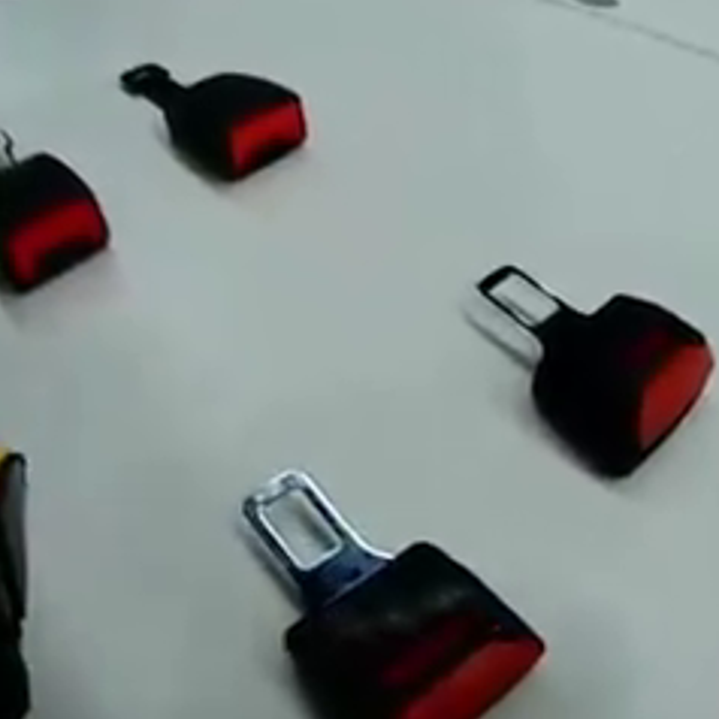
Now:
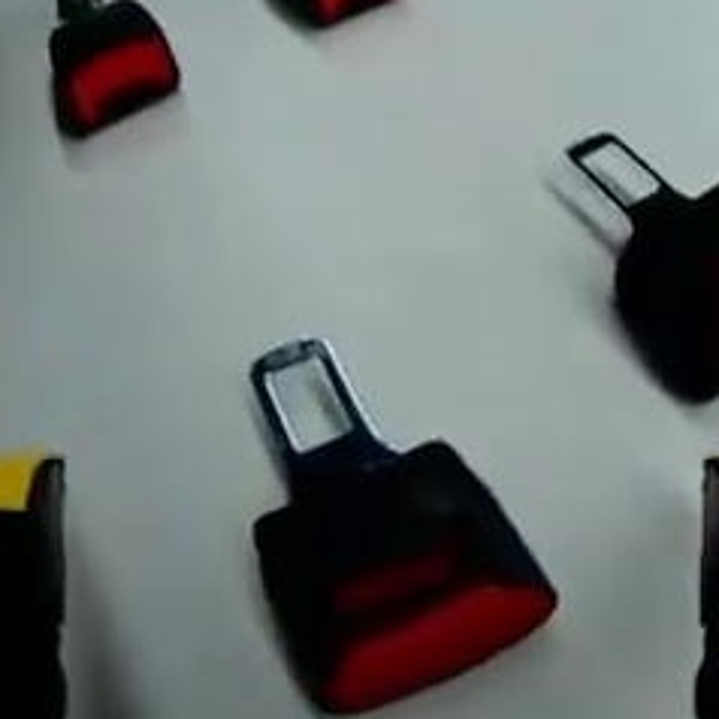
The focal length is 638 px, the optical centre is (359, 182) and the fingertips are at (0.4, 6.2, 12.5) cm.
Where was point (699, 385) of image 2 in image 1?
[617, 463]
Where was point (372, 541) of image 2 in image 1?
[399, 628]
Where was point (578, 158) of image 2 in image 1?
[486, 290]
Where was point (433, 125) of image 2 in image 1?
[351, 269]
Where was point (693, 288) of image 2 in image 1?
[603, 387]
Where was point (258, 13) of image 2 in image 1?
[169, 165]
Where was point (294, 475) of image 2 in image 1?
[305, 590]
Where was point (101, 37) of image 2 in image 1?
[31, 198]
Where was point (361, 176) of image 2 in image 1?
[295, 323]
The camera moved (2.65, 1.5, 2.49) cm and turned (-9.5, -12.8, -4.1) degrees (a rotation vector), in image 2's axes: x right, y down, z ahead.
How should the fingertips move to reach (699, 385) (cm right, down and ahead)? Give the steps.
In image 1: (617, 463)
Lens distortion: too large to triangulate
Depth ≈ 13.5 cm
Right of the camera ≈ 8.3 cm
Down from the camera ≈ 5.0 cm
Offset = (right, down, depth) − fingertips = (8.3, 5.0, 13.5) − (0.4, 6.2, 12.5) = (7.9, -1.2, 1.0) cm
Would the fingertips close on that exact spot? no
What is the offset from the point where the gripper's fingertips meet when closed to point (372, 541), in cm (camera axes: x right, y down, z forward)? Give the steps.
In image 1: (399, 628)
Lens distortion: significant, but it mostly cancels in the depth
Corrected for the turn = (399, 628) rotated by (9.5, 12.8, 4.1) degrees = (509, 503)
Disparity in x = 509 − 372 = 137 px
Pixels from centre = 509 − 359 = 150 px
Depth = (focal length × move right − pixels from centre × move ahead) / disparity = (638 × 2.65 − 150 × 2.49) / 137 = (1690.7 − 373.5) / 137 = 1317.2 / 137 = 9.6 cm
Right of the camera ≈ 0.2 cm
Down from the camera ≈ 6.1 cm
Offset = (right, down, depth) − fingertips = (0.2, 6.1, 9.6) − (0.4, 6.2, 12.5) = (-0.2, -0.1, -2.9) cm
Would the fingertips close on that exact spot? maybe
